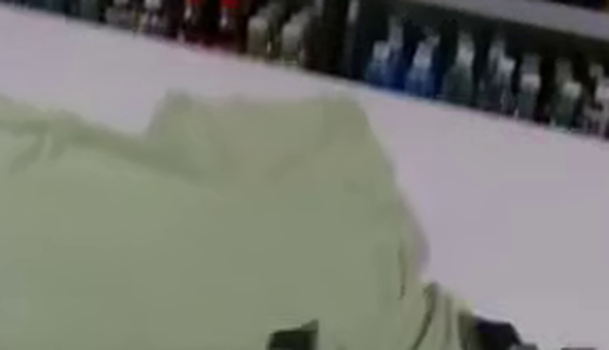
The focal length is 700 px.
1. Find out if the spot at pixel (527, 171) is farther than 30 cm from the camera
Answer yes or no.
yes
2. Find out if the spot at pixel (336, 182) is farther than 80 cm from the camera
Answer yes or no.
no
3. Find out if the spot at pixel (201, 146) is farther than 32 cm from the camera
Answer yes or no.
yes
